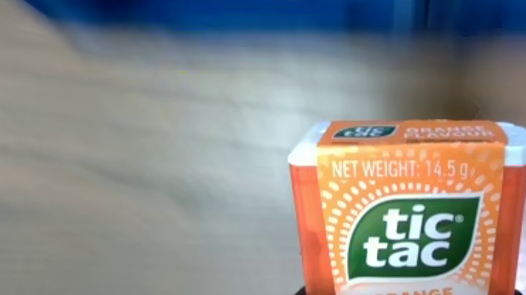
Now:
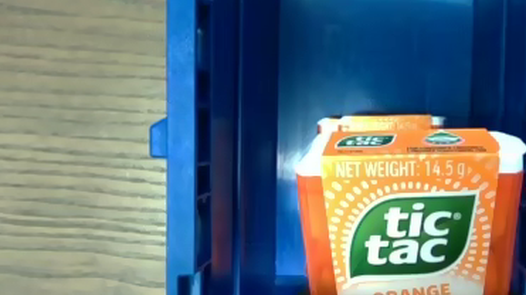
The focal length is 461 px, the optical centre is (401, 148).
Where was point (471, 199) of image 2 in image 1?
moved
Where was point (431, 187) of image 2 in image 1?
moved
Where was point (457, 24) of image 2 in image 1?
out of view
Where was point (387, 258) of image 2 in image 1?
moved
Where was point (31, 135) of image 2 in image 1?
out of view
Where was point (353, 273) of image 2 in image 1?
moved
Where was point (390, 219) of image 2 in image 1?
moved
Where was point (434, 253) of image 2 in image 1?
moved
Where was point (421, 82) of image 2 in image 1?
out of view
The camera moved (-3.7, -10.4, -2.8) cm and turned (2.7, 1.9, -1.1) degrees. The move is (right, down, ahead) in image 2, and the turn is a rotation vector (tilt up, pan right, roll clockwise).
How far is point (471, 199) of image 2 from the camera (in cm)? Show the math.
In image 1: it moved, so can't triangulate
Depth: about 7.3 cm
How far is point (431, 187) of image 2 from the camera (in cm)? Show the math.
In image 1: it moved, so can't triangulate
Depth: about 7.2 cm
